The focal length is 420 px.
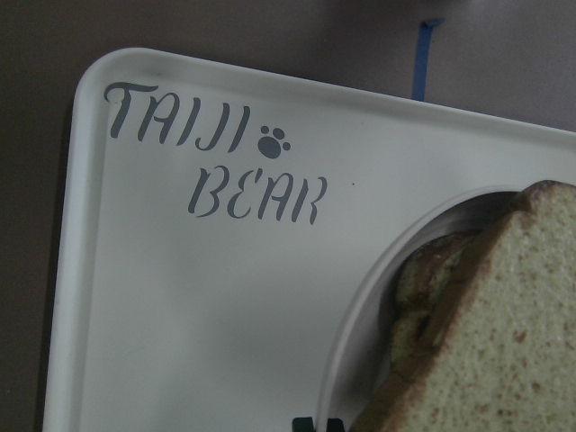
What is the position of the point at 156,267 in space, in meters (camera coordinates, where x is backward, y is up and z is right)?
(-0.234, -0.028, -0.074)

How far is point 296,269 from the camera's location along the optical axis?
10.10 inches

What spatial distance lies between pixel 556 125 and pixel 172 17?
0.292m

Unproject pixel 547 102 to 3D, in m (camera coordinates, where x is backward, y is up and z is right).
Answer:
(-0.324, 0.090, 0.201)

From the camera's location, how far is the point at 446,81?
0.297 metres

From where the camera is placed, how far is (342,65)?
27.3cm

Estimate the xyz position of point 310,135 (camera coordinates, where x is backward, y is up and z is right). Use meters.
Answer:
(-0.263, 0.052, 0.014)

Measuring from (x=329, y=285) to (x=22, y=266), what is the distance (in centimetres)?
17.1

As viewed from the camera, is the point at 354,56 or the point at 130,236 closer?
the point at 130,236

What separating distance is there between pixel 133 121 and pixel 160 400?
0.156 m

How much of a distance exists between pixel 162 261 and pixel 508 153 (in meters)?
0.255

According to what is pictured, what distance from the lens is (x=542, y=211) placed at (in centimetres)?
14.6

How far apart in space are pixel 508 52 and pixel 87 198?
0.310 meters

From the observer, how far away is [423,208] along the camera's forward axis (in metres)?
0.284

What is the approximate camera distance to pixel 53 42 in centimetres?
22.4

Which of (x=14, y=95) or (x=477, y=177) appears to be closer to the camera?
(x=14, y=95)

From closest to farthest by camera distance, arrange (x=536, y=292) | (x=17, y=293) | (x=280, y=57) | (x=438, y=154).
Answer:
(x=536, y=292), (x=17, y=293), (x=280, y=57), (x=438, y=154)

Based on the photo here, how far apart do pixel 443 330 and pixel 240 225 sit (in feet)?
0.469

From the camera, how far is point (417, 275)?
0.160 m

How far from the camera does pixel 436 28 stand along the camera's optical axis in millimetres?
296

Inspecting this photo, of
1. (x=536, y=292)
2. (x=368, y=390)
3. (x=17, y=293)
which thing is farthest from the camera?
(x=17, y=293)

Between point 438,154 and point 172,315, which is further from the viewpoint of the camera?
point 438,154

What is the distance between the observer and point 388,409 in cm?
13.0
